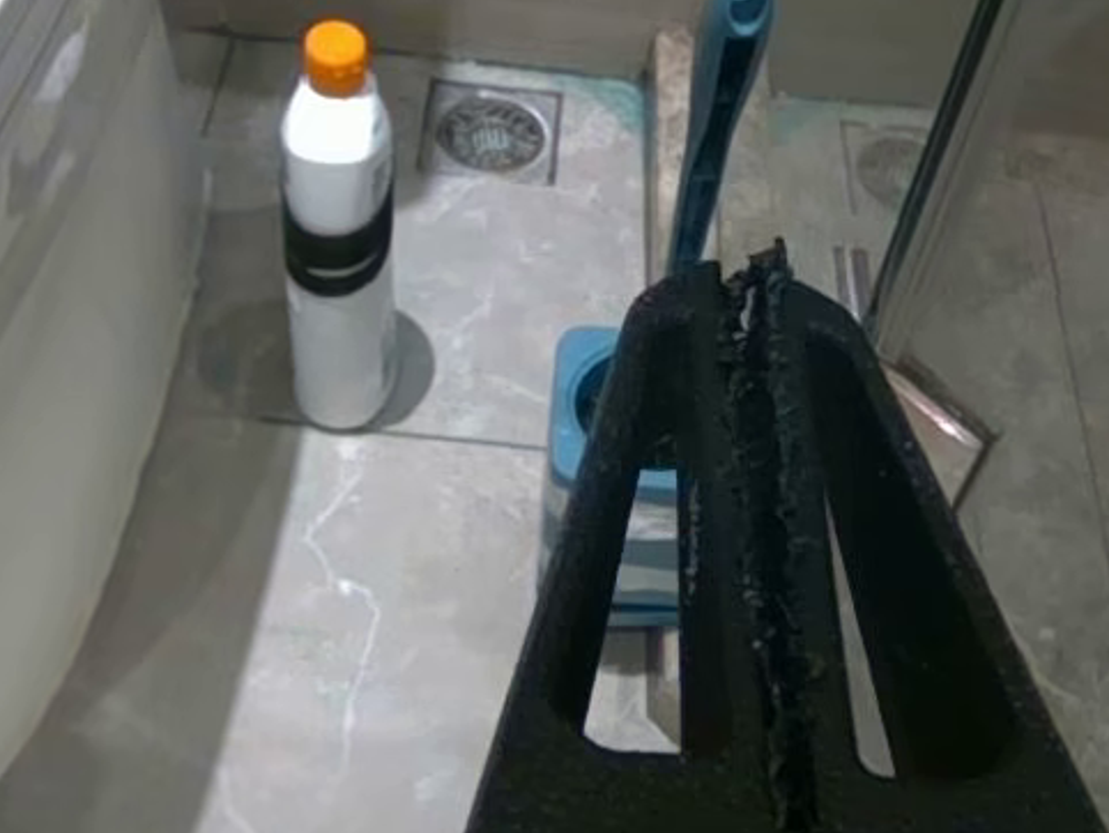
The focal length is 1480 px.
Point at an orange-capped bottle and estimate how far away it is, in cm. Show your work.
Pixel: (337, 226)
Edge pixels: (282, 225), (392, 223)
Size in the image = √((392 − 282)² + (225 − 223)²) = 110 px
Actual size ≈ 5.4 cm
Depth = focal length × actual size / size in the image = 1480 × 5.4 / 110 = 72.7 cm
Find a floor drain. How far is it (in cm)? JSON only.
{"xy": [491, 127], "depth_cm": 98.7}
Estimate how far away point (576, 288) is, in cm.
91.6
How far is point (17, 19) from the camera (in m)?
0.46
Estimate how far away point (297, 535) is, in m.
0.80
